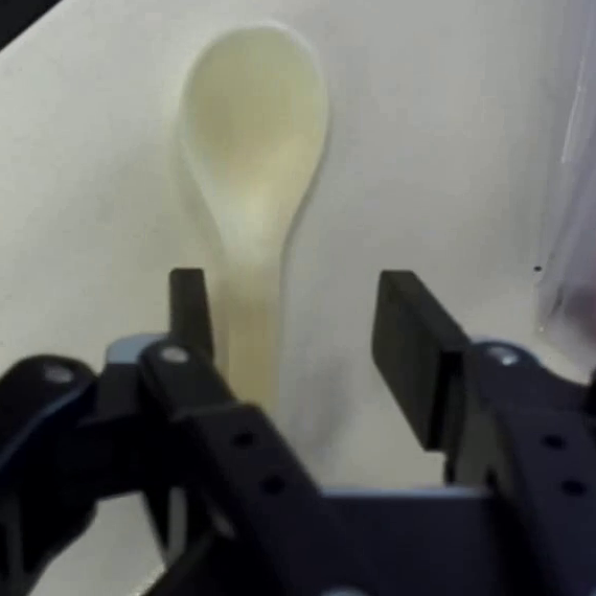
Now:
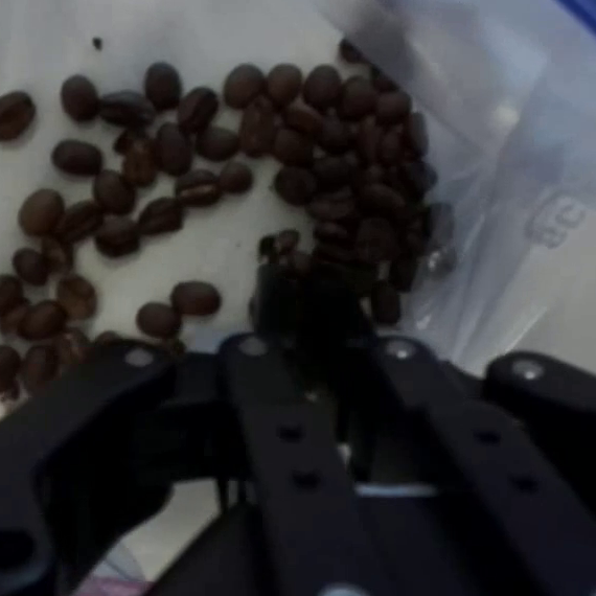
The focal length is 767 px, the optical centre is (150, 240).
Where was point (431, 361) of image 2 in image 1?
on the gripper
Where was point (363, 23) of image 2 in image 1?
out of view
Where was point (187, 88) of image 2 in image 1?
out of view
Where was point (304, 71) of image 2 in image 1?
out of view
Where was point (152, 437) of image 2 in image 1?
on the gripper
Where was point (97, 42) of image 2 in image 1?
out of view
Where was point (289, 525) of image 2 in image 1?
on the gripper
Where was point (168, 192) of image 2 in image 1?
out of view
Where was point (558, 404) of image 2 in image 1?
on the gripper
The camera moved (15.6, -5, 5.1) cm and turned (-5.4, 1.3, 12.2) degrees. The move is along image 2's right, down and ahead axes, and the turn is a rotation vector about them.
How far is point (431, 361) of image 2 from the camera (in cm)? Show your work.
In image 1: it moves with the camera, so can't triangulate
Estimated depth ~ 12.5 cm
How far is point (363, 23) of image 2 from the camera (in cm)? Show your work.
In image 1: out of view, so can't triangulate
Estimated depth ~ 17.6 cm
